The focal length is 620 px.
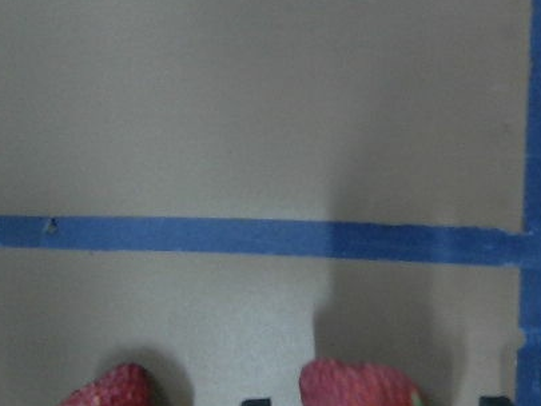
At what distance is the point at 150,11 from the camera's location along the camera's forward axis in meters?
0.17

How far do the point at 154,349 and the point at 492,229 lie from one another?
102 millimetres

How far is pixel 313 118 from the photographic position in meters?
0.16

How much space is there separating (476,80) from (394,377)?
74mm

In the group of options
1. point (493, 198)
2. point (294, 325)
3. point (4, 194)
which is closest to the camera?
point (493, 198)

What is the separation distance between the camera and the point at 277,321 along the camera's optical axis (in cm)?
17.1

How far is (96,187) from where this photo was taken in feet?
0.60

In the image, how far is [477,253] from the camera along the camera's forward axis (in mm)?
151

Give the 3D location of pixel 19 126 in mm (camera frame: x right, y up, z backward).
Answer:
(-73, 22, -189)

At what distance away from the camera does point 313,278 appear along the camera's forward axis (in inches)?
6.52

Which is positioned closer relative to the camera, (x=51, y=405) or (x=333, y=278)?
(x=333, y=278)

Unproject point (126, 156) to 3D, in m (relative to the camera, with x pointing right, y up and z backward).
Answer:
(-0.040, 0.013, -0.179)

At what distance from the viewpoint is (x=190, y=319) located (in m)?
0.18

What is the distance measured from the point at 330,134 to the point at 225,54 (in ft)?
0.12

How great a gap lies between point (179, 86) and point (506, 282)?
100mm

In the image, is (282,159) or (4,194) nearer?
(282,159)

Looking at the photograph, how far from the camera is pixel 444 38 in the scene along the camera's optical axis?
0.482ft

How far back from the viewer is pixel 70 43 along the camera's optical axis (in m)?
0.18

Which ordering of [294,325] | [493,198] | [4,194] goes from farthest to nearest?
1. [4,194]
2. [294,325]
3. [493,198]

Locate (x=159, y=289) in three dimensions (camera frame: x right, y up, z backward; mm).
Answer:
(-32, -25, -181)

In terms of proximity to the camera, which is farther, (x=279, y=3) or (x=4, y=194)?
(x=4, y=194)

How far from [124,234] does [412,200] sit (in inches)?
3.25

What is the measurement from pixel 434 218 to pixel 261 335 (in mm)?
58
